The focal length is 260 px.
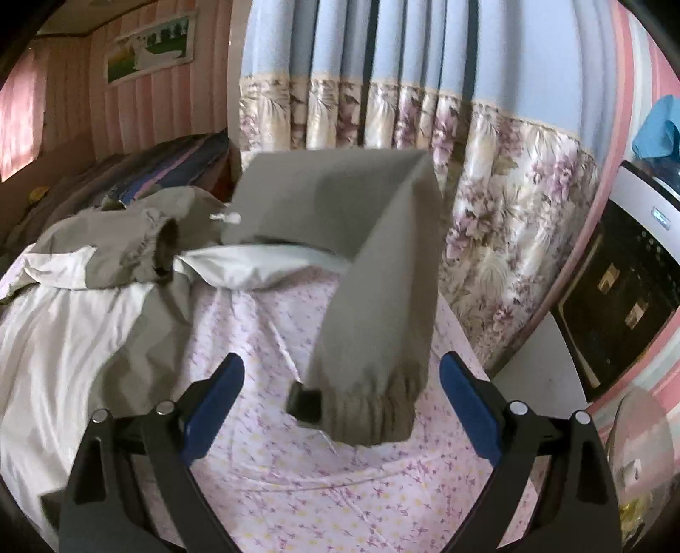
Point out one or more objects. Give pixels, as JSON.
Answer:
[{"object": "dark appliance", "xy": [629, 298]}]

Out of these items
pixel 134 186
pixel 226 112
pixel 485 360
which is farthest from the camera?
pixel 226 112

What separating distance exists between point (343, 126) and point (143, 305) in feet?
1.406

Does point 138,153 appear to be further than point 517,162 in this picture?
Yes

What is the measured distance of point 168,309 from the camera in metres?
0.221

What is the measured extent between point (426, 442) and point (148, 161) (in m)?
2.460

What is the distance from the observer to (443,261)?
558mm

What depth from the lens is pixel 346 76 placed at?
1.169ft

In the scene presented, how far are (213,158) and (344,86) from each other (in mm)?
1602

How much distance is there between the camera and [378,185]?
0.173m

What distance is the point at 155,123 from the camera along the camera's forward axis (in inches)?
84.37

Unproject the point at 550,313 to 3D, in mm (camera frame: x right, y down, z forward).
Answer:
(666, 107, 630)

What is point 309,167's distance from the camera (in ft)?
0.622

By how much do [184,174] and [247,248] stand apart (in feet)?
4.604

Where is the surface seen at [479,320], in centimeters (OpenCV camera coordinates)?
(40.0, 11.8, 67.7)

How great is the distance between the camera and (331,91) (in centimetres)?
35.9

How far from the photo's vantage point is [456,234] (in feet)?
1.680

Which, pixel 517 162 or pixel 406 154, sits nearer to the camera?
pixel 406 154
